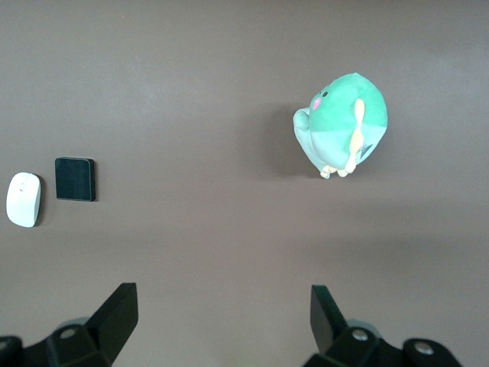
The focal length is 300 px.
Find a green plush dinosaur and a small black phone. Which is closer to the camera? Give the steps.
Green plush dinosaur: at (342, 123), depth ≈ 37.9 cm
Small black phone: at (75, 179), depth ≈ 58.2 cm
Compare the depths: 37.9 < 58.2
Answer: green plush dinosaur
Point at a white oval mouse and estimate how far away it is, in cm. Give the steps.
Position in the image: (23, 199)
Endpoints: (18, 225), (28, 173)
Size in pixels = √((28 - 18)² + (225 - 173)²) = 53 px
True size ≈ 11.2 cm
Distance from the camera = focal length × true size / size in pixels = 300 × 11.2 / 53 = 63.4 cm
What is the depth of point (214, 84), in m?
0.548
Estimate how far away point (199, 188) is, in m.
0.583
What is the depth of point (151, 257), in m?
0.612
